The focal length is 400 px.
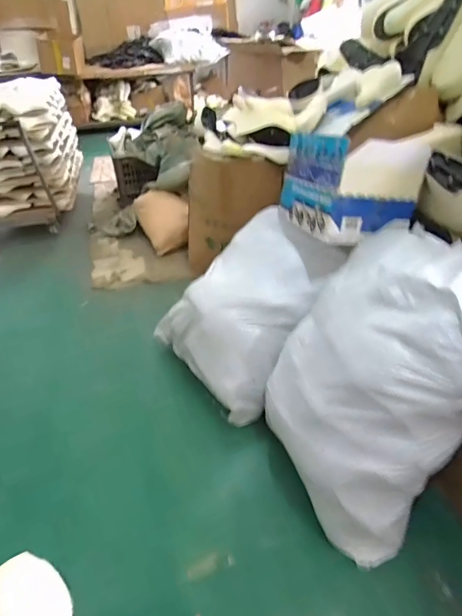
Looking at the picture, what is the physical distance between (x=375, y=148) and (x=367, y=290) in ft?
1.82

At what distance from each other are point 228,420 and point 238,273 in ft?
1.92

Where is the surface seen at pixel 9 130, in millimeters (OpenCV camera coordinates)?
(-1347, -1084, 2396)

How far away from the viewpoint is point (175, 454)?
135.1cm

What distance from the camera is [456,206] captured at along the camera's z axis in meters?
1.16

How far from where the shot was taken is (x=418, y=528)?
4.146 ft

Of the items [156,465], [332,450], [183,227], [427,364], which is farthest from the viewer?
[183,227]

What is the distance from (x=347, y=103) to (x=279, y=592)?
1770 millimetres

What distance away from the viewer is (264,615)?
1.11 metres

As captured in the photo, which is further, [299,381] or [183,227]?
[183,227]

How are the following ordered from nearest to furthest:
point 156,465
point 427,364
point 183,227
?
1. point 427,364
2. point 156,465
3. point 183,227

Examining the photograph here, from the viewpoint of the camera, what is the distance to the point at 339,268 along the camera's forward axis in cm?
135.3

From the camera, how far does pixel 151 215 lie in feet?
8.64

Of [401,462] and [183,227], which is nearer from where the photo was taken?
[401,462]

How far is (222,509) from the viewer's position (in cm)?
125.5

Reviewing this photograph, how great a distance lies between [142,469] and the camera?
50.52 inches

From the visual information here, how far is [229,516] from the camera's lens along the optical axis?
124.5 cm

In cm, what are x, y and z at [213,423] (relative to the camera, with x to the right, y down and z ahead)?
(-7.0, 45.2, 155.9)

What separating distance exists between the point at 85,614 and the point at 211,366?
825 mm

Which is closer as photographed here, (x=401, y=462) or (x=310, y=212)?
(x=401, y=462)

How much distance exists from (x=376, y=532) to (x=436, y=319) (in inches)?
25.79

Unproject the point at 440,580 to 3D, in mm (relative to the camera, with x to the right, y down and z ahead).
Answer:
(629, 821, 1208)

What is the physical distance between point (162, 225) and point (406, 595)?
2163 mm
